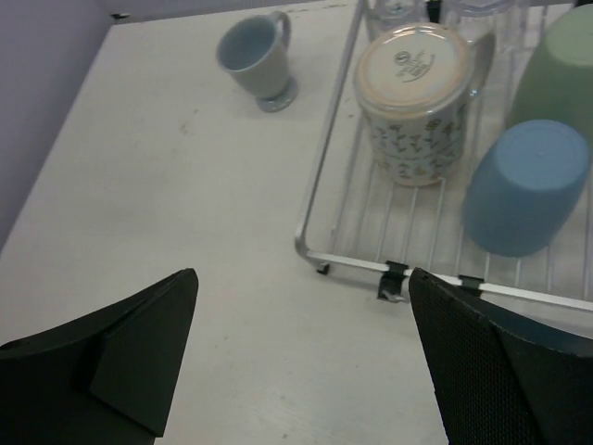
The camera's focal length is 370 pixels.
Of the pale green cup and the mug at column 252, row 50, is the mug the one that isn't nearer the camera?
yes

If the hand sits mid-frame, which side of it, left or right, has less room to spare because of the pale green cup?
right

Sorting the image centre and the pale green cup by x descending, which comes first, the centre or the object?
the object

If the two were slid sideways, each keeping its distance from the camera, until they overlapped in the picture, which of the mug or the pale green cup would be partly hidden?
the mug

